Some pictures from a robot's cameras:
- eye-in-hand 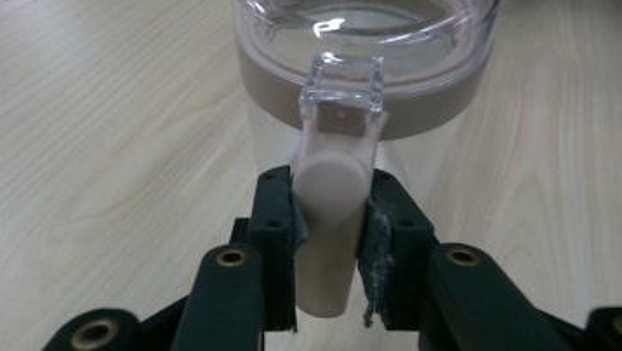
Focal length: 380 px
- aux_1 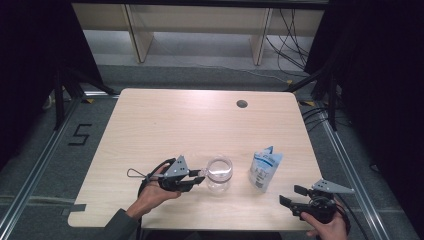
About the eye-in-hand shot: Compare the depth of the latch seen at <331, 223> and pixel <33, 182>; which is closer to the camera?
the latch seen at <331, 223>

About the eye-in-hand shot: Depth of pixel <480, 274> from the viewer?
roughly 6.5 centimeters

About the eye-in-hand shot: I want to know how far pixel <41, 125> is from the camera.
roughly 21.8 centimeters

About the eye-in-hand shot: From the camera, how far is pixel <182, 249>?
roughly 16.9 centimeters

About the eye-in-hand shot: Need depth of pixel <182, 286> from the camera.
roughly 15.8 centimeters

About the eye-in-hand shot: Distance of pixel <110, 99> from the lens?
roughly 23.3 centimeters

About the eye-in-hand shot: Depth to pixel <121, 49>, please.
roughly 26.9 centimeters

